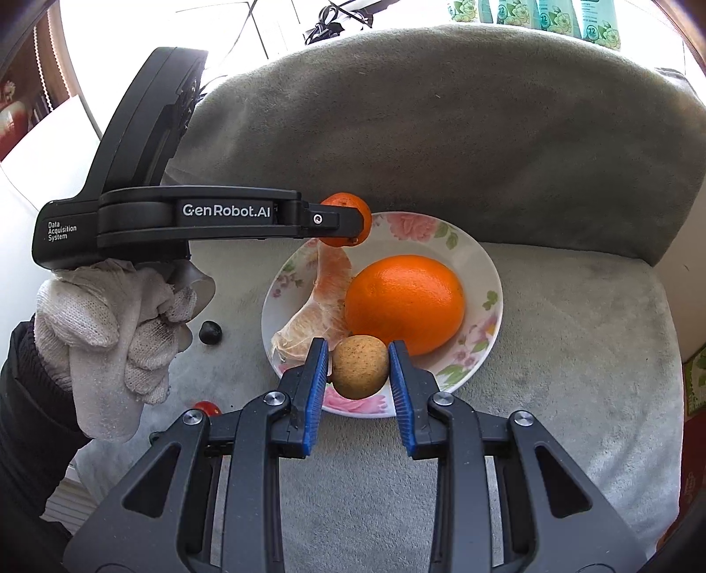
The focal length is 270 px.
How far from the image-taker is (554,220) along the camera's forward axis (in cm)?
19.0

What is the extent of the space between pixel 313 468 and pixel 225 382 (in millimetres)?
110

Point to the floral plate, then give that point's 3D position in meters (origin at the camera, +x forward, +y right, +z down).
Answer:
(482,269), at (0.186, 0.095, -0.007)

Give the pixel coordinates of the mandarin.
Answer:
[345,200]

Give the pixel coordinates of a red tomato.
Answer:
(206,408)

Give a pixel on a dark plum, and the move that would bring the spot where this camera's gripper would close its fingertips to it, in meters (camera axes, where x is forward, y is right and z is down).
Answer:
(210, 332), offset (0.102, -0.140, 0.015)

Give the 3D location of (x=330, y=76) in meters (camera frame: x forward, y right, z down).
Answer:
(0.158, -0.018, -0.148)

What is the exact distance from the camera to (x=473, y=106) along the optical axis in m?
0.147

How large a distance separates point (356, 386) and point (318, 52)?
0.223 metres

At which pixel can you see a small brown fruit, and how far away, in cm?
(360,367), 11.0 cm

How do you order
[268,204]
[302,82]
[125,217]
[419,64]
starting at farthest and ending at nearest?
[302,82], [419,64], [268,204], [125,217]

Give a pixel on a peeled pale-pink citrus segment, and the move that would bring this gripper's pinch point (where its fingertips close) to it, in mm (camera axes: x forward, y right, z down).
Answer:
(324, 304), offset (61, -22, -18)

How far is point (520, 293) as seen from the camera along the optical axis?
19.2 cm

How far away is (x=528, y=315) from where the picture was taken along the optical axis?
0.178 metres

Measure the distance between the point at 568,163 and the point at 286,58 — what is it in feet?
0.778

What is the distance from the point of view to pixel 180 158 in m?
0.244

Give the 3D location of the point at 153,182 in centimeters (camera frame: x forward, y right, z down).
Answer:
(9.4, -9.2, -4.4)

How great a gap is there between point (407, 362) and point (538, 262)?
0.186m

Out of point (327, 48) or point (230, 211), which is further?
point (327, 48)

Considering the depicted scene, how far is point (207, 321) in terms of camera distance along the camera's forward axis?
9.46 inches

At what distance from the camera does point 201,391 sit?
205 millimetres

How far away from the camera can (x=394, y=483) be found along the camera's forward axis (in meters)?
0.131

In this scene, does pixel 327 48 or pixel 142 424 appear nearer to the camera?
pixel 327 48
